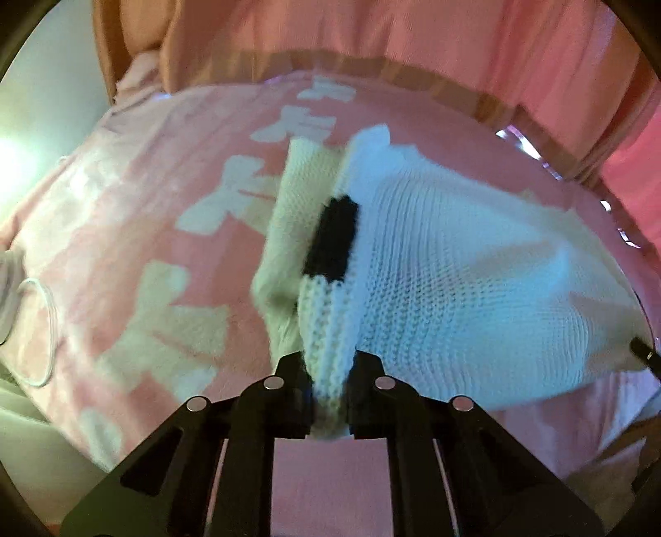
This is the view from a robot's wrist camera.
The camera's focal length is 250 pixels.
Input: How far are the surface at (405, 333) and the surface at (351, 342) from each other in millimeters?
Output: Going straight from the surface at (405, 333) to the surface at (351, 342) covers 73 mm.
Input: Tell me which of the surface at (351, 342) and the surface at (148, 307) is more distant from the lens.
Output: Out of the surface at (351, 342) and the surface at (148, 307), the one further from the camera is the surface at (148, 307).
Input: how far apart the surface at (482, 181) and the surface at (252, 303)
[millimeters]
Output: The direct distance between the surface at (482, 181) and the surface at (252, 303) works out to 336 mm.
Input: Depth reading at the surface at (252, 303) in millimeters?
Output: The surface at (252, 303) is at a depth of 177 mm.
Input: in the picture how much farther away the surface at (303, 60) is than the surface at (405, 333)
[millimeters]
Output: The distance from the camera to the surface at (303, 60) exceeds that to the surface at (405, 333) by 178 mm.
